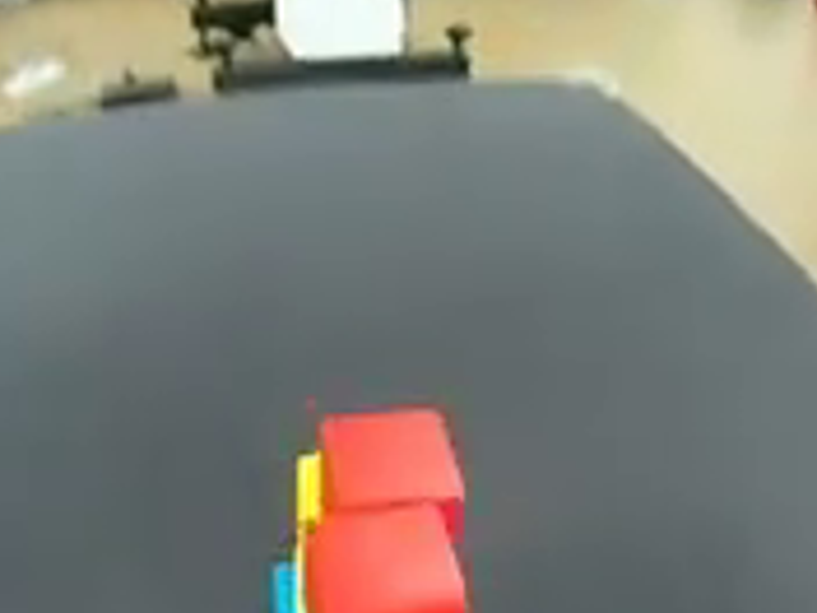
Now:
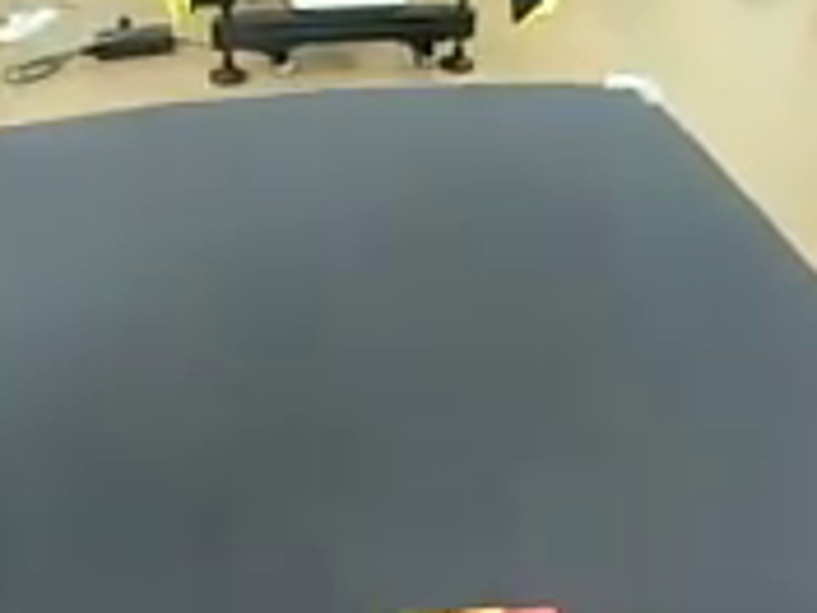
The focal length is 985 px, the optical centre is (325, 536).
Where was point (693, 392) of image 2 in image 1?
[640, 333]
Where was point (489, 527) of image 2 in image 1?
hidden
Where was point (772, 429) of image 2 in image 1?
[719, 363]
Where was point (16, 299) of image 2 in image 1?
out of view
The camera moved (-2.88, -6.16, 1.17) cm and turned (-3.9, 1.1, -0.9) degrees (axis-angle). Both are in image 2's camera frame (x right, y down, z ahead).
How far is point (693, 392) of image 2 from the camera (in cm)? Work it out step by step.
In image 1: (640, 333)
Lens distortion: too large to triangulate
Estimated depth: about 45.5 cm
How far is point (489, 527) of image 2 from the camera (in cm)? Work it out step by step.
In image 1: hidden, so can't triangulate
Estimated depth: about 39.8 cm
